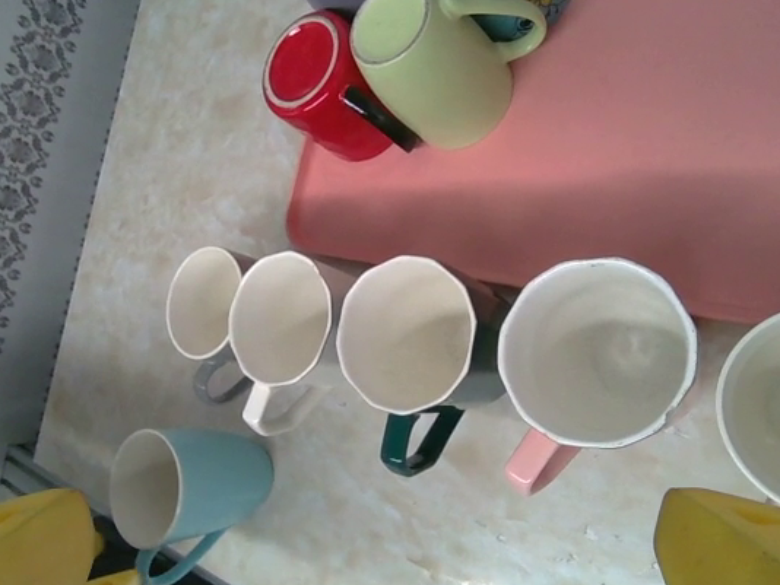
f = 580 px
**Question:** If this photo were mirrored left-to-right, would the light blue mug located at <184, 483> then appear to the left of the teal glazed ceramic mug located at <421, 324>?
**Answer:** No

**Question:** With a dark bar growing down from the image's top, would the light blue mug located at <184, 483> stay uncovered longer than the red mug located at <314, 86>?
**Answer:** Yes

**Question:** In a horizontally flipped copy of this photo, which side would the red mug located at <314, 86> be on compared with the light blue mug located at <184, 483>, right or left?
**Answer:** Left

